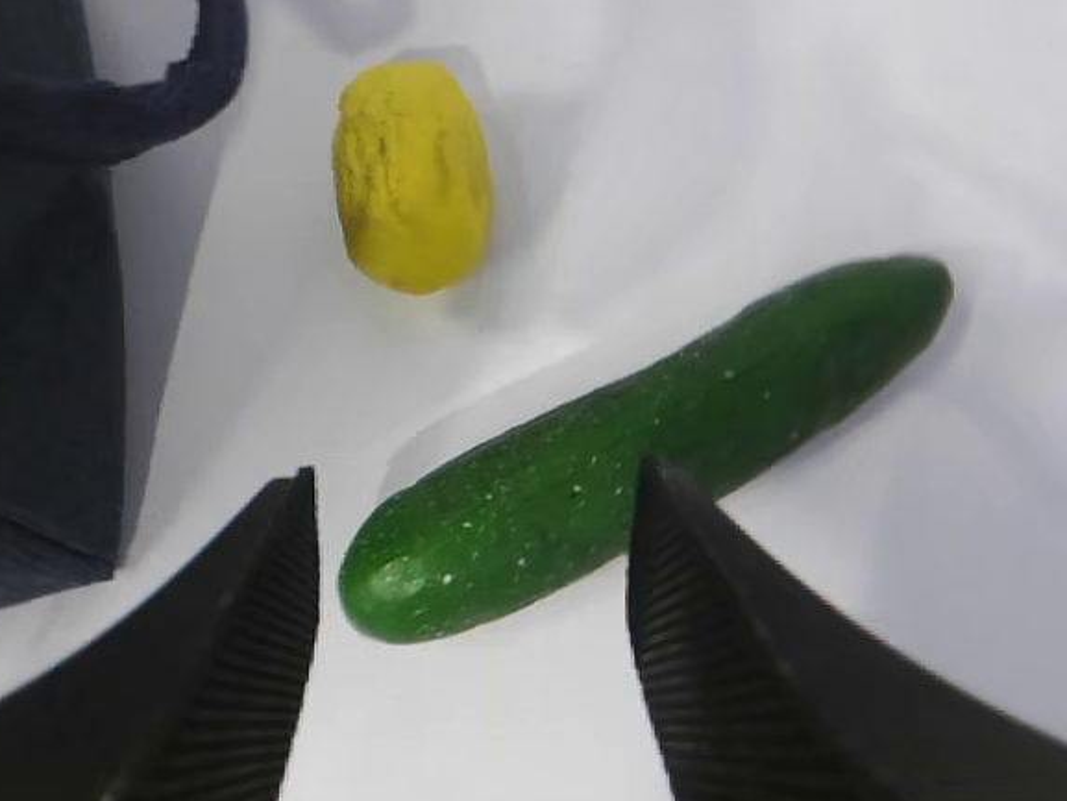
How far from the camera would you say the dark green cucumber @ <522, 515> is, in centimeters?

about 21.0 cm

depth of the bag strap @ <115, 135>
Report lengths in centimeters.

about 15.9 cm

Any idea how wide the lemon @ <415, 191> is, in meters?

about 0.043 m

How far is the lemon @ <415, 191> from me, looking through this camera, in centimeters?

about 24.1 cm

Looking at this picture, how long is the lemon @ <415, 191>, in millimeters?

about 66 mm

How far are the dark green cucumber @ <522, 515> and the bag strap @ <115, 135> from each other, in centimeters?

about 11.7 cm

